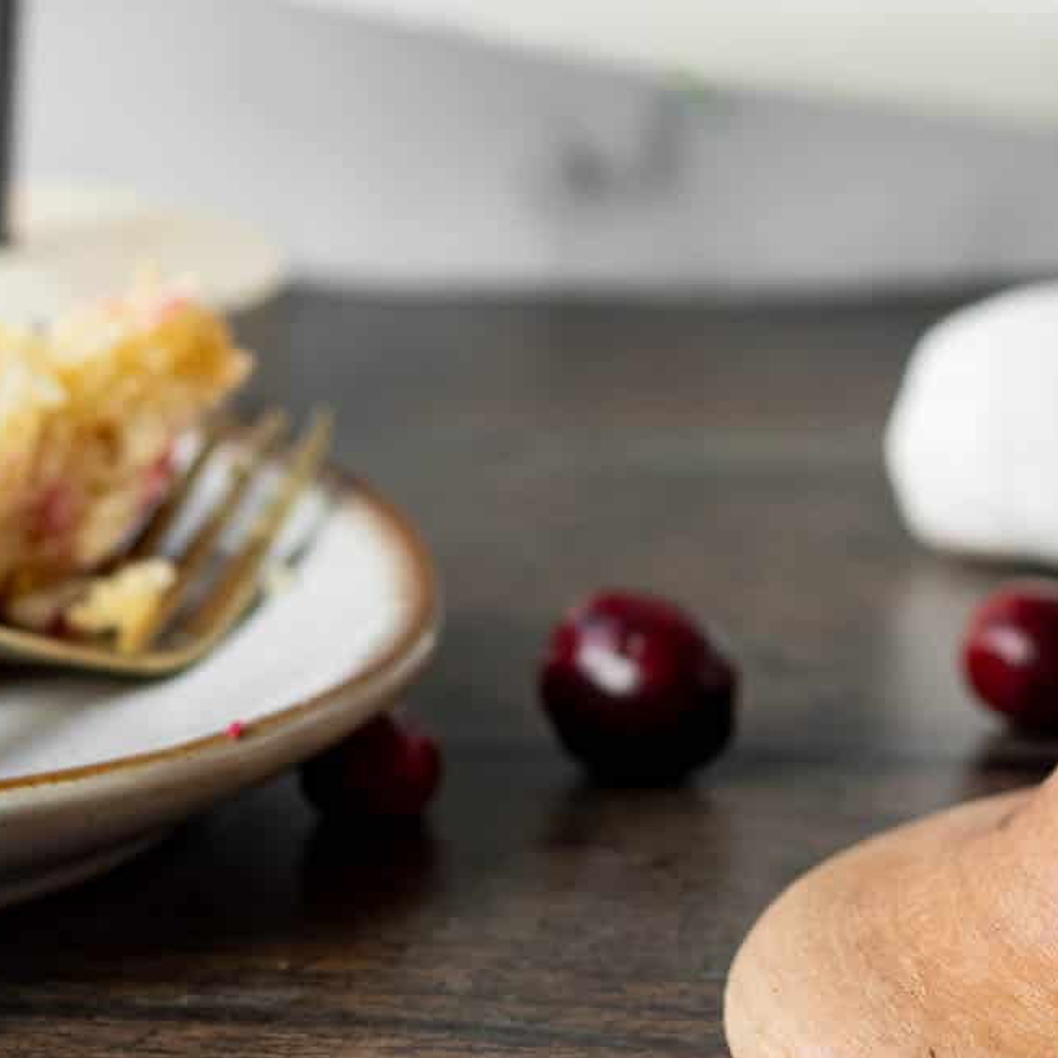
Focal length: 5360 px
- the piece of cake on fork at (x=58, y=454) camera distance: 0.488 m
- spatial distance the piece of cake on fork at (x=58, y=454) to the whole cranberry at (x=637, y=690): 0.058 m
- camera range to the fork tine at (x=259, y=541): 0.496 m
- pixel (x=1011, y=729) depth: 0.518 m
